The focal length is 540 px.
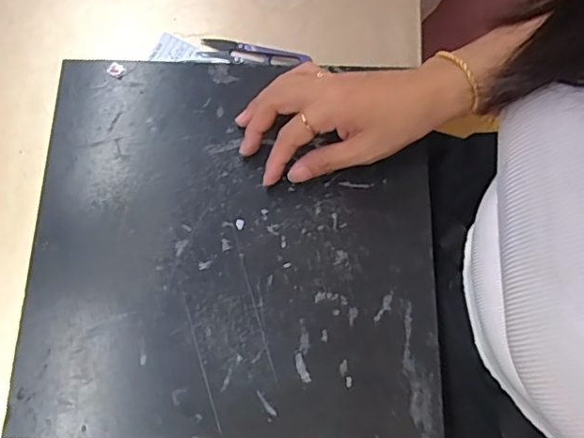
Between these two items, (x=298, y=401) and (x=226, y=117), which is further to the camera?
(x=226, y=117)

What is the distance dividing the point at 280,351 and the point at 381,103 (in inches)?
7.38

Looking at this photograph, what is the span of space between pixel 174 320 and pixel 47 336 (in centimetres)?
9.2

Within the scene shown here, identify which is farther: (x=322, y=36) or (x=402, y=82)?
(x=322, y=36)

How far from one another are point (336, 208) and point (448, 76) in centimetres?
12.3

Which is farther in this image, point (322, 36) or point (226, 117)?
point (322, 36)

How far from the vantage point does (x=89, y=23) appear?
18.81 inches

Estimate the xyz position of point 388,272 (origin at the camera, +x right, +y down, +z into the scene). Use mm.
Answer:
(71, 40, 408)

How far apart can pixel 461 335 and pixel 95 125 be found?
33.2 centimetres

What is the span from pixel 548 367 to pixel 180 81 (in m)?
0.335

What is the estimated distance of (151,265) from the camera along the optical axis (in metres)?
0.397

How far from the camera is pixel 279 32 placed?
0.491 m

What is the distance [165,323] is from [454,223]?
237mm

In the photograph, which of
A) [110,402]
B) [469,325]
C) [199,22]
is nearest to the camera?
[110,402]

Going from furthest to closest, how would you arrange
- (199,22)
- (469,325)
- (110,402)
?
(199,22)
(469,325)
(110,402)

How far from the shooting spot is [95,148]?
0.421 meters

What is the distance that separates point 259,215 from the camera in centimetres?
41.4

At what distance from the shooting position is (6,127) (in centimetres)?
44.8

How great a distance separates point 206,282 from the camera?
0.396m

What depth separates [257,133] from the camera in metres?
0.405

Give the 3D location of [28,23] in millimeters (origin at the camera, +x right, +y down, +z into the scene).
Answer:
(-241, -179, 477)

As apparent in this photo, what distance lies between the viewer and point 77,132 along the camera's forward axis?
1.389 feet

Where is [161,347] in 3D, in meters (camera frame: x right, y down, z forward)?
(-0.094, 0.092, 0.380)
